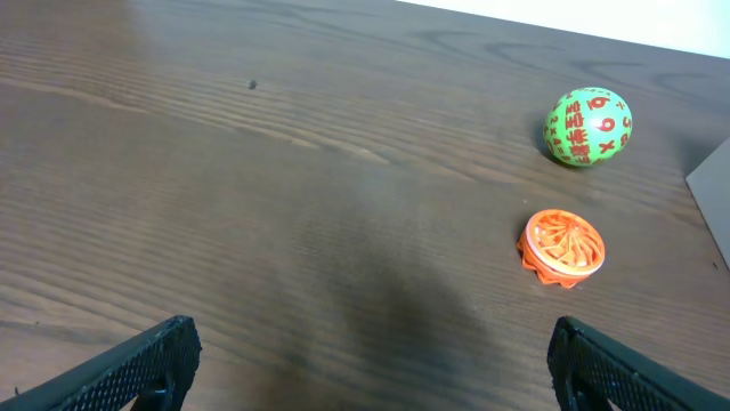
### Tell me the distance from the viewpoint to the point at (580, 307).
About 9.5 inches

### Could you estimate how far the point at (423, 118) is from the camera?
About 14.2 inches

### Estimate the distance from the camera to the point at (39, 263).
About 9.0 inches

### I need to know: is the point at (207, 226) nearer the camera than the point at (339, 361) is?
No

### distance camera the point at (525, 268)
About 10.1 inches

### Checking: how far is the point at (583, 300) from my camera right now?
About 9.7 inches

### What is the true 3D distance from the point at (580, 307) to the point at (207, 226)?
About 10.1 inches

